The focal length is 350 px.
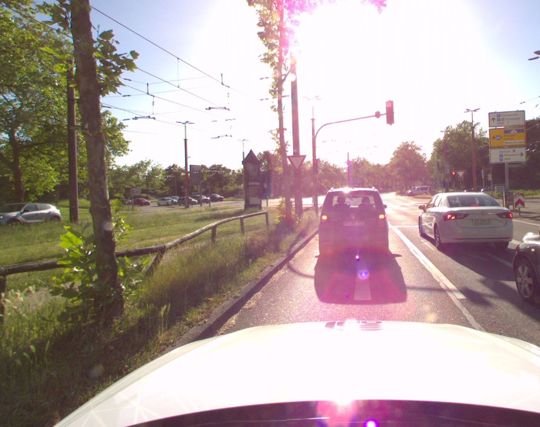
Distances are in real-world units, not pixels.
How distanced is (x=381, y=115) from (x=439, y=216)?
9630 mm

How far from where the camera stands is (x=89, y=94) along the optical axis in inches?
160

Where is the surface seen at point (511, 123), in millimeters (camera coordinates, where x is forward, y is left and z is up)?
(18758, -15041, 5519)

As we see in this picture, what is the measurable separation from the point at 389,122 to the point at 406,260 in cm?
1065

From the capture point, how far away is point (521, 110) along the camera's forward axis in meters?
18.4

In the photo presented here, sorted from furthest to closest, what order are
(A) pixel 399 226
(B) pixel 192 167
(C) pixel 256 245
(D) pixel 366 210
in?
(B) pixel 192 167
(A) pixel 399 226
(C) pixel 256 245
(D) pixel 366 210

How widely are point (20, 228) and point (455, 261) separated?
1779 centimetres

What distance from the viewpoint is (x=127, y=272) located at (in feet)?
14.3

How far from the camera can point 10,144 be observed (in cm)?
3118

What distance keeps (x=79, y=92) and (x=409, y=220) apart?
15.0m

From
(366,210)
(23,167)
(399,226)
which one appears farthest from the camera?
(23,167)

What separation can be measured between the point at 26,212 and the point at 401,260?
20986 mm

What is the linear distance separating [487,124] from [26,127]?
110 feet

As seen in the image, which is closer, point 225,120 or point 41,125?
point 225,120

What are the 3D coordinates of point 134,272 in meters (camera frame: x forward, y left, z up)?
(4.35, 1.42, -0.64)

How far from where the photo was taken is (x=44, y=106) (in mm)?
24570

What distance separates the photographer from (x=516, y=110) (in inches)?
730

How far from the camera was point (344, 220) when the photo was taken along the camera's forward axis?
796cm

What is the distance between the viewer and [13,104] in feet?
104

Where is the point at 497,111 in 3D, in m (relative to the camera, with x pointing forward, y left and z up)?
(19.11, -14.37, 6.35)

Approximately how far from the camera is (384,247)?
26.8ft

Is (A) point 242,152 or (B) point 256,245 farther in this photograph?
(A) point 242,152

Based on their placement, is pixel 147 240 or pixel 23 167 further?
pixel 23 167
